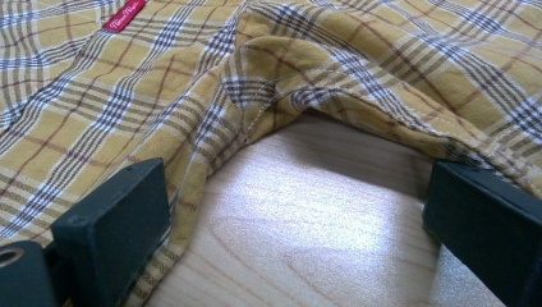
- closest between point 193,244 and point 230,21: Point 193,244
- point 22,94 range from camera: 5 in
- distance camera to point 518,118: 4 in
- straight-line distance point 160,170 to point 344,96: 2 in
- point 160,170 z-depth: 3 in
